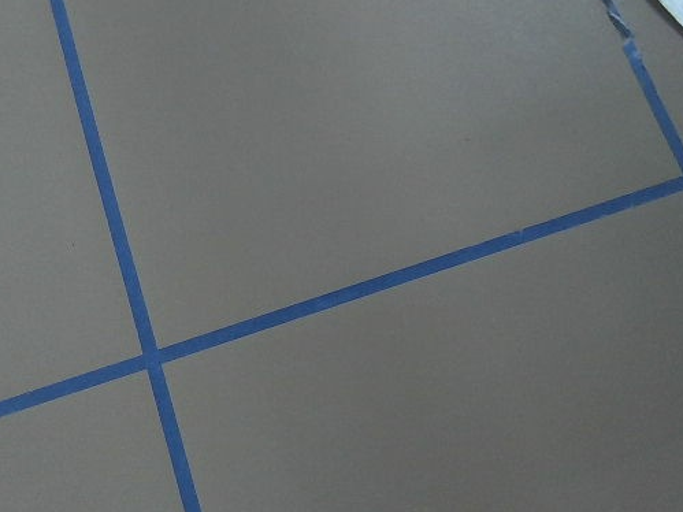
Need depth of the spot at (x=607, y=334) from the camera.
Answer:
around 44.4 cm
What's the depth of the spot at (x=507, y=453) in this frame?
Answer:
around 42.5 cm
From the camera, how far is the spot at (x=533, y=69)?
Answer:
around 48.2 cm
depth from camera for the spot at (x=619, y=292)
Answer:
around 45.1 cm
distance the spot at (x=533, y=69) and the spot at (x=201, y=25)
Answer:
around 25.3 cm
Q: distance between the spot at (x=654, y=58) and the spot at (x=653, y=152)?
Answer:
around 7.7 cm
